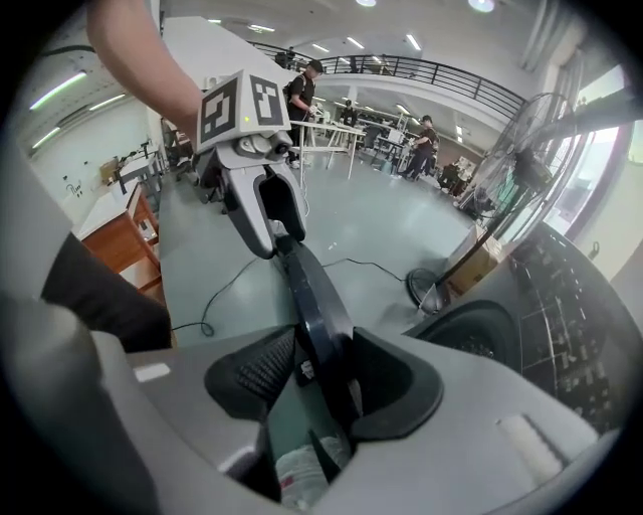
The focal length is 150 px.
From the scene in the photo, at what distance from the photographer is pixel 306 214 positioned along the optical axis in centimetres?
143.5

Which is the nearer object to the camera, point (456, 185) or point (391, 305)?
point (391, 305)

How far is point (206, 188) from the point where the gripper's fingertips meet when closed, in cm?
18.3

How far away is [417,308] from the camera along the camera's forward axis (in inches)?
36.56

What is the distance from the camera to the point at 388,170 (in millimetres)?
3222

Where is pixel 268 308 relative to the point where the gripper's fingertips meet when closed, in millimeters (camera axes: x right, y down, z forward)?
(-305, 256, 684)

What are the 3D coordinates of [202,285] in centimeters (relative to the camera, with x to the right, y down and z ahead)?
(-75.5, 19.8, 77.7)

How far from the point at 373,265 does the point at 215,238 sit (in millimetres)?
1255

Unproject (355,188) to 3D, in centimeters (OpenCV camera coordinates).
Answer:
(45.4, -95.8, 212.0)

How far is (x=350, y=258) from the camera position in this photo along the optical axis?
45.49 inches

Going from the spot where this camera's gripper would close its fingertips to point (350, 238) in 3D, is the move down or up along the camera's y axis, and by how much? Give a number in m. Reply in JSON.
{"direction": "up", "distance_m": 0.179}

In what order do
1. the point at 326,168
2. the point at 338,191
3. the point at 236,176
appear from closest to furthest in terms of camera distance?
the point at 236,176 → the point at 338,191 → the point at 326,168

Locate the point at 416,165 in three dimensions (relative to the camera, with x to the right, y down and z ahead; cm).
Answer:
(228.0, -217.7, 310.8)

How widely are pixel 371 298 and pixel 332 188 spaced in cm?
156.4

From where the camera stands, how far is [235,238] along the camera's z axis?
1.069m

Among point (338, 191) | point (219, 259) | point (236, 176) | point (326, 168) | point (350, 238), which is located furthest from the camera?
point (326, 168)

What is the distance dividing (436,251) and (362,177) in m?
1.855

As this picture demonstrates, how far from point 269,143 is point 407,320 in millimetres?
1086

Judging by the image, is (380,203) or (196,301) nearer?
(196,301)

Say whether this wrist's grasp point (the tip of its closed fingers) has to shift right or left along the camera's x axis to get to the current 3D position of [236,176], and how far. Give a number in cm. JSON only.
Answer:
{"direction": "left", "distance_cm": 7.4}

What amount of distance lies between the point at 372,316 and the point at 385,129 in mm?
4295

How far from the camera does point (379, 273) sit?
1.100 metres

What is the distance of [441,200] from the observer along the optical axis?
2.908 m

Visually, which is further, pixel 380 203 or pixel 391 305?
pixel 380 203

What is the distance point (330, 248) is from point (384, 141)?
366.3 cm

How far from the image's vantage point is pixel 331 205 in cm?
163.2

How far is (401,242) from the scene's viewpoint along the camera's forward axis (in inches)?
56.12
